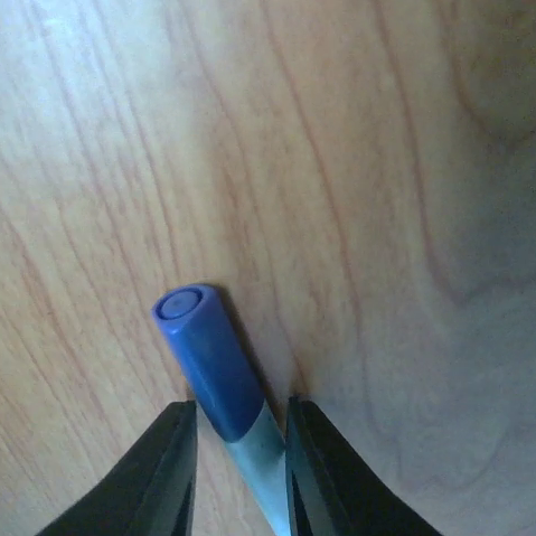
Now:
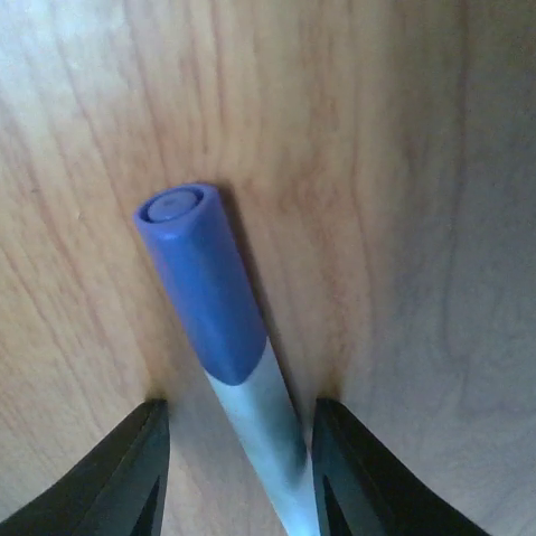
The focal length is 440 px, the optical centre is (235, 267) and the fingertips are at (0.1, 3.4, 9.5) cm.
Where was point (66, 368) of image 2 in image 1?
[74, 434]
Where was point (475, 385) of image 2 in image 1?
[407, 461]
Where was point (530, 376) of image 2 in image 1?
[454, 456]
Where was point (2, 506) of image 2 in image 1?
out of view
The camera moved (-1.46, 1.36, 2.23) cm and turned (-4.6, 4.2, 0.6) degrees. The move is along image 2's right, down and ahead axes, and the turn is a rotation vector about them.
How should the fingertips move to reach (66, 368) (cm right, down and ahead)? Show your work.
In image 1: (74, 434)
Lens distortion: small
With the camera's turn undone = (74, 434) rotated by (4.6, -4.2, -0.6) degrees = (43, 401)
Disparity in y = 401 − 368 = 33 px
Pixels from centre = 401 − 267 = 134 px
Depth = (focal length × move down − pixels from centre × move ahead) ÷ disparity = (440 × 1.36 − 134 × 2.23) ÷ 33 = (598.4 − 298.82) ÷ 33 = 299.58 ÷ 33 = 9.1 cm
Right of the camera = (x − centre x) × depth ÷ focal length = (66 − 235) × 9.1 ÷ 440 = -3.5 cm
Down from the camera = (y − centre y) × depth ÷ focal length = (368 − 267) × 9.1 ÷ 440 = 2.1 cm
Offset = (right, down, depth) − fingertips = (-3.5, 2.1, 9.1) − (0.1, 3.4, 9.5) = (-3.6, -1.3, -0.4) cm
If I closed now, would that point be between the fingertips? maybe
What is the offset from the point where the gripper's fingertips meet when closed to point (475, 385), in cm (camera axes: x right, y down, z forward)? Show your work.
In image 1: (407, 461)
Lens distortion: small
With the camera's turn undone = (407, 461) rotated by (4.6, -4.2, -0.6) degrees = (368, 414)
Disparity in x = 368 − 475 = -107 px
Pixels from centre = 368 − 235 = 133 px
Depth = (focal length × move right − pixels from centre × move ahead) ÷ disparity = (440 × (-1.46) − 133 × 2.23) ÷ (-107) = (-642.4 − 296.59) ÷ (-107) = -938.99 ÷ (-107) = 8.8 cm
Right of the camera = (x − centre x) × depth ÷ focal length = (475 − 235) × 8.8 ÷ 440 = 4.8 cm
Down from the camera = (y − centre y) × depth ÷ focal length = (385 − 267) × 8.8 ÷ 440 = 2.4 cm
Offset = (right, down, depth) − fingertips = (4.8, 2.4, 8.8) − (0.1, 3.4, 9.5) = (4.7, -1.0, -0.7) cm
If I closed now, would that point be between the fingertips? maybe
